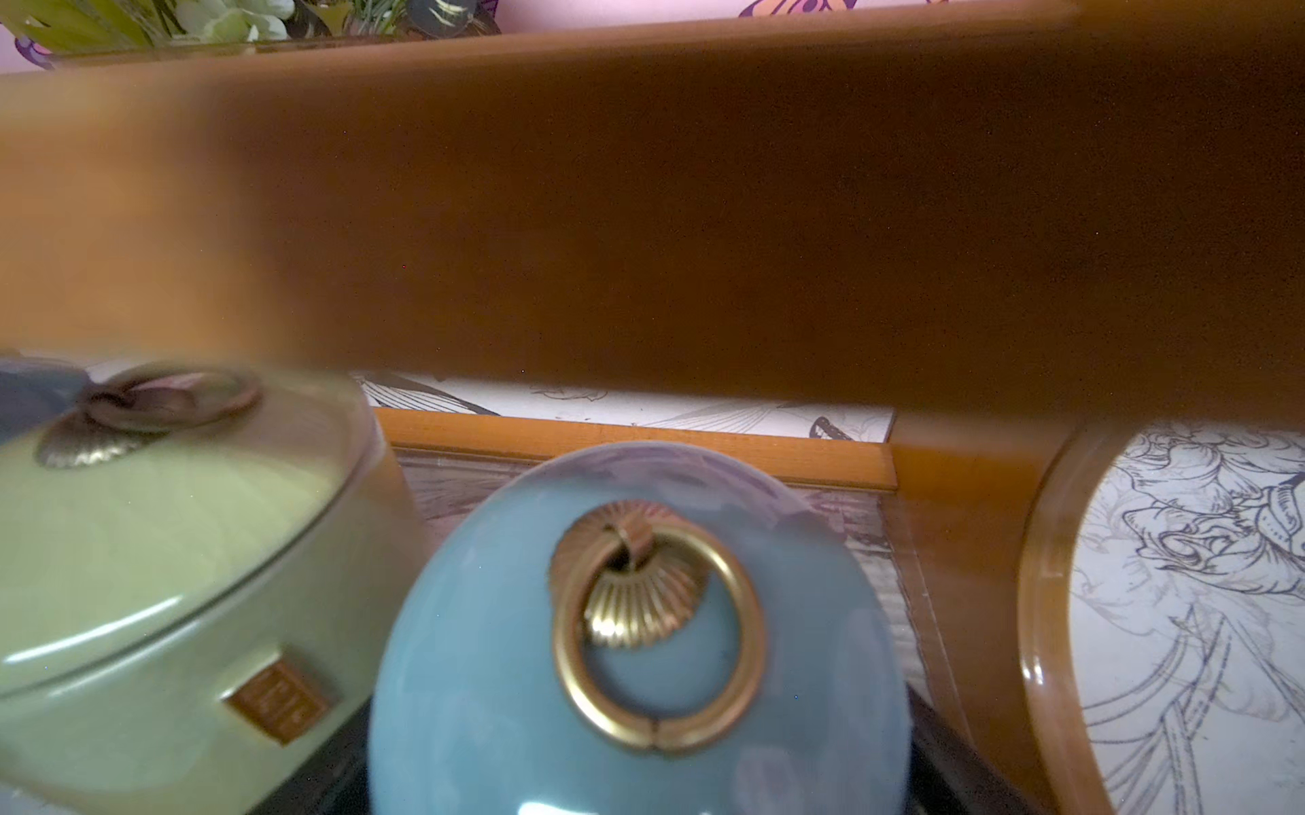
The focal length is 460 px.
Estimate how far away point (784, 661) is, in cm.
6.2
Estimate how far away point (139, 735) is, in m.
0.078
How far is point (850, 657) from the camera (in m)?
0.066
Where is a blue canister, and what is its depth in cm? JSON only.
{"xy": [481, 705], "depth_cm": 5.9}
